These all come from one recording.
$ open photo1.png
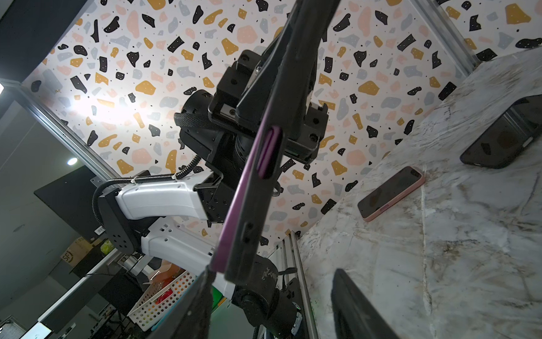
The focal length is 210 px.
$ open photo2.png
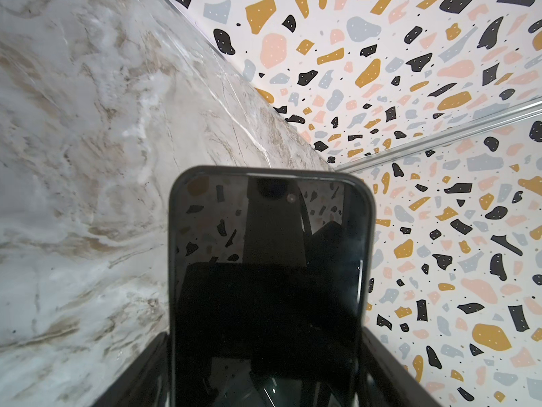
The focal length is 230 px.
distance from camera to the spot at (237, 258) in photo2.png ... 79 millimetres
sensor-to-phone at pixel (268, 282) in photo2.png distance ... 81 millimetres
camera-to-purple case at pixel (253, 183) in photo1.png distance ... 80 millimetres
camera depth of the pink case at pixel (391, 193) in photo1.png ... 454 millimetres
